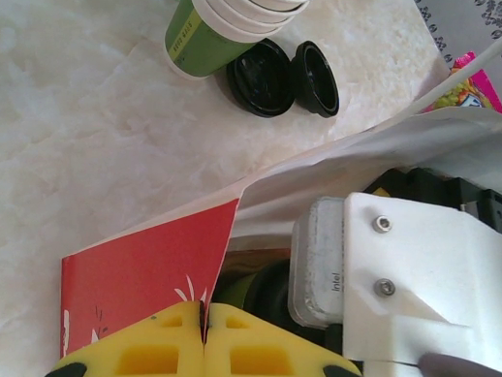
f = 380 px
range to the round black lid at <259, 75> from gripper tips (m):
0.37
